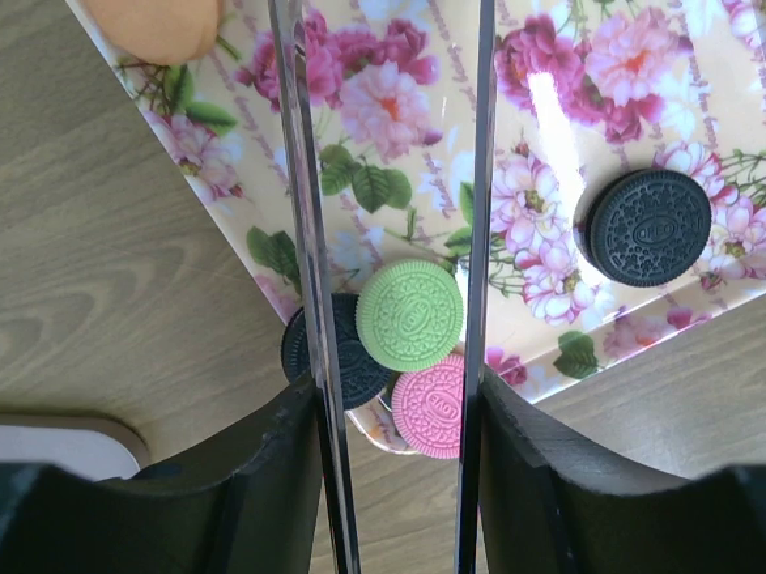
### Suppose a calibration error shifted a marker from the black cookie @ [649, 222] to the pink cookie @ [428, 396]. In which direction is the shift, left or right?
left

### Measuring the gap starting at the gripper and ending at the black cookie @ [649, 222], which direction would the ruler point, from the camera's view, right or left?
right

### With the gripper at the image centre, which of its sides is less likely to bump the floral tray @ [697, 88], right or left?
left

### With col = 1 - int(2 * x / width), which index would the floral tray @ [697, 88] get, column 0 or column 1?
column 0

